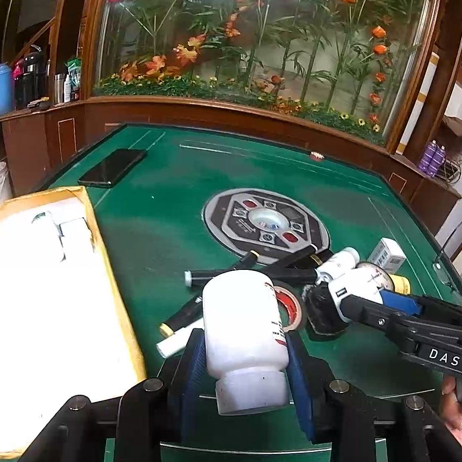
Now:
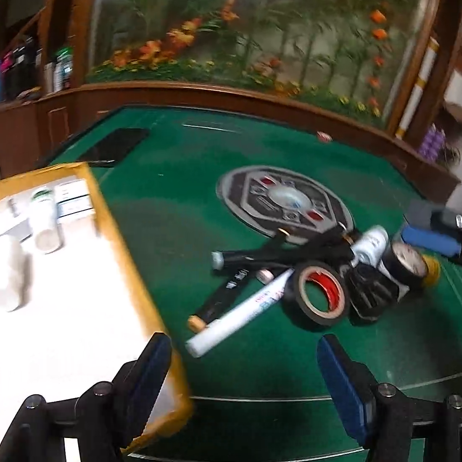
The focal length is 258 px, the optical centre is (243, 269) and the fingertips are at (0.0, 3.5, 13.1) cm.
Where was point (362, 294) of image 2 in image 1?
[320, 312]
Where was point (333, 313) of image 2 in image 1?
[289, 328]
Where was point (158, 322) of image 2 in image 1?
[131, 329]
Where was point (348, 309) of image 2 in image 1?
[305, 325]
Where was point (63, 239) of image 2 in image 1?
[60, 256]
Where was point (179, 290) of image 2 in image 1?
[154, 301]
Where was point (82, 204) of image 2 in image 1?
[78, 226]
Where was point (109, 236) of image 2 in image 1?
[99, 254]
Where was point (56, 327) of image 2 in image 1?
[51, 329]
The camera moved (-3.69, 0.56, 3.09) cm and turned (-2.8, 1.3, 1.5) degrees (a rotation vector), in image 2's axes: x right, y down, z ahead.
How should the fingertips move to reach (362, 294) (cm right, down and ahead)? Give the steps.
Match in image 1: (320, 312)
Lens distortion: too large to triangulate
Depth ~ 21.6 cm
Right of the camera ~ 10.8 cm
Down from the camera ~ 2.3 cm
From the fingertips = (right, down, depth) - fingertips = (10.8, 2.3, 21.6) - (0.0, 3.5, 13.1) = (10.8, -1.2, 8.5) cm
Between the fingers? no
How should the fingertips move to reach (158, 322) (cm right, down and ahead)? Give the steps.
Match in image 1: (131, 329)
Lens distortion: too large to triangulate
Depth ~ 13.1 cm
Right of the camera ~ -4.6 cm
Down from the camera ~ 2.8 cm
From the fingertips = (right, down, depth) - fingertips = (-4.6, 2.8, 13.1) - (0.0, 3.5, 13.1) = (-4.6, -0.7, 0.0) cm
Between the fingers? maybe
